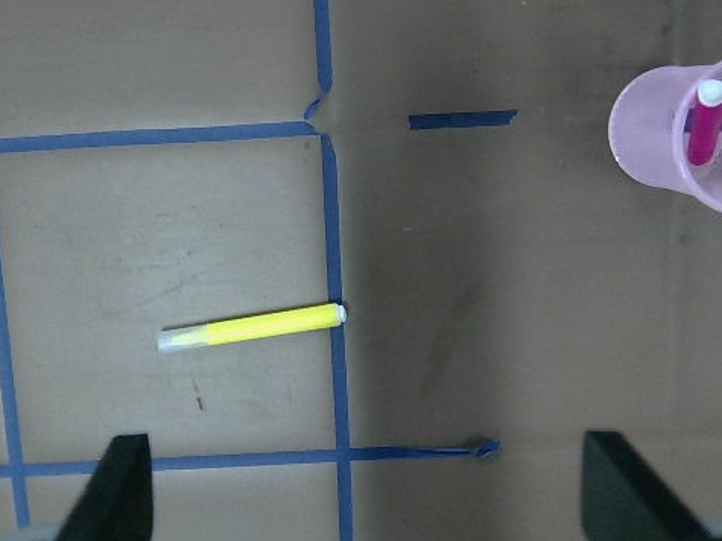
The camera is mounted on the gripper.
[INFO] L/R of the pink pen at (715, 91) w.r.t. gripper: right
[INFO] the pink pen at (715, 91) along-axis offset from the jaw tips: 21 cm
